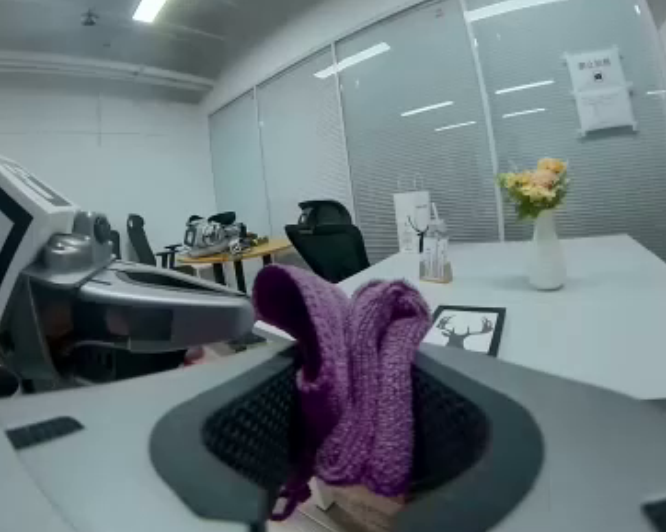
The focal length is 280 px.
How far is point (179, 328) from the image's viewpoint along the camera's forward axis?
0.15 meters

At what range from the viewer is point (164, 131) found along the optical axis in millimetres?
3157

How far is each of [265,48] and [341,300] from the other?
11.041 ft

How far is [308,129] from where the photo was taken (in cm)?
233.9

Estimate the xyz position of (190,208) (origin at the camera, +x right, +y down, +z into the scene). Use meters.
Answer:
(-1.929, -0.712, 3.491)

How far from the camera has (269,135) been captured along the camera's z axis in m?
2.68

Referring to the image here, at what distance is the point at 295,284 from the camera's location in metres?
0.10

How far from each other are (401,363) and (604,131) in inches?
73.78

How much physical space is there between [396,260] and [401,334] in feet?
3.67

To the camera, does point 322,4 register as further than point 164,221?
No

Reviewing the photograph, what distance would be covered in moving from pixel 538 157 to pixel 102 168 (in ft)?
14.19

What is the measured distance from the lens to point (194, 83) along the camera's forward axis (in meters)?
2.96

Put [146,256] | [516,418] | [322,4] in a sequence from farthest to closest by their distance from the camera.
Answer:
[146,256]
[322,4]
[516,418]

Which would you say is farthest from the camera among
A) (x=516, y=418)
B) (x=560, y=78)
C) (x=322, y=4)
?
(x=322, y=4)

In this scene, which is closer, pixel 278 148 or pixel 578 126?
pixel 578 126

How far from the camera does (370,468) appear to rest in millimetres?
82

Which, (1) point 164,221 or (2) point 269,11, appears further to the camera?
(1) point 164,221

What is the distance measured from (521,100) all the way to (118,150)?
4.18 m

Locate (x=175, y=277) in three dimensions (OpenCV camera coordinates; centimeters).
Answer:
(-11.3, 1.1, 18.9)

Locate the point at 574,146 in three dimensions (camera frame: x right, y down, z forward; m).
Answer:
(1.366, -0.616, 1.146)

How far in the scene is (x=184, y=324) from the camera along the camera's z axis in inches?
5.86

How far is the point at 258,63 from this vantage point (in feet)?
8.33

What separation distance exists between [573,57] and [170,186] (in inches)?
166.70
